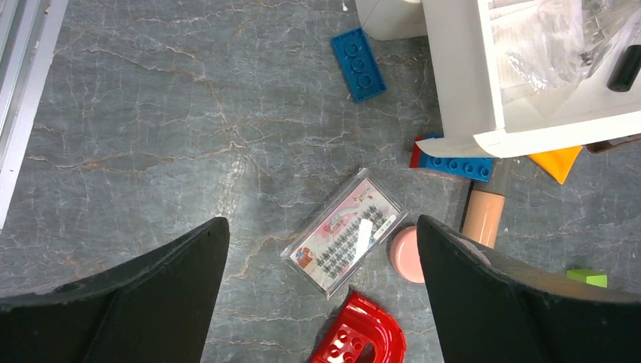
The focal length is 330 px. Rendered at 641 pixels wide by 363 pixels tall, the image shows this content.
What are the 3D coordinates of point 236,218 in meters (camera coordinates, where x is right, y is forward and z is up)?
(-0.084, 0.307, -0.034)

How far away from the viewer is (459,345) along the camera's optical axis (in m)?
0.103

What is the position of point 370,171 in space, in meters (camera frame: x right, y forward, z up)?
(0.043, 0.316, 0.011)

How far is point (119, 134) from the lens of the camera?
0.290 metres

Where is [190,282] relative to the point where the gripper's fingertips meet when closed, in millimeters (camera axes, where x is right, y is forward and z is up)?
(-41, -45, -13)

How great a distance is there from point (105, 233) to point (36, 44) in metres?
0.172

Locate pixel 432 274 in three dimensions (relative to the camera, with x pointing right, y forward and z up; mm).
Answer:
(42, 127, -36)

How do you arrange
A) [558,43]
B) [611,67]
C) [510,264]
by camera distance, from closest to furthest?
1. [510,264]
2. [558,43]
3. [611,67]

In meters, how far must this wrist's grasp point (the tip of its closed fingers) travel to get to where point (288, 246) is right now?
0.167

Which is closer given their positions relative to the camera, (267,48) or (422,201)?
(267,48)

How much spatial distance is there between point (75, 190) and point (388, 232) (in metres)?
0.289

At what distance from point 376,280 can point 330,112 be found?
0.174 metres

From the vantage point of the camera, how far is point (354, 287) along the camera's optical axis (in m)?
0.327

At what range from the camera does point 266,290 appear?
314mm

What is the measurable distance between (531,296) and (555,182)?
358 millimetres

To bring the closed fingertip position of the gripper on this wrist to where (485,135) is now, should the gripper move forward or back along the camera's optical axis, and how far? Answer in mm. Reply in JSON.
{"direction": "forward", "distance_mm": 34}

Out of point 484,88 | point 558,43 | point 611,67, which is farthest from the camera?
point 611,67

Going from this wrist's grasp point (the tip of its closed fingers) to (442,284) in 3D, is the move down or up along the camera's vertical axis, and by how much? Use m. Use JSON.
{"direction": "down", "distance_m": 0.018}

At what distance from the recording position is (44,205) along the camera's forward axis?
0.283 m

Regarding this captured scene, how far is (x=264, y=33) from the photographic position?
0.305 m

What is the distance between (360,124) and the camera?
322 mm

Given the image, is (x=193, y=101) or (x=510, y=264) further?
(x=193, y=101)

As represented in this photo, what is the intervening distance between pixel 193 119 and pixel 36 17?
154mm

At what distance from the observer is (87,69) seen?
0.284 metres

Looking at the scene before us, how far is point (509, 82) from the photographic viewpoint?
244 millimetres

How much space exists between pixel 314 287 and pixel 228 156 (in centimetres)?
14.8
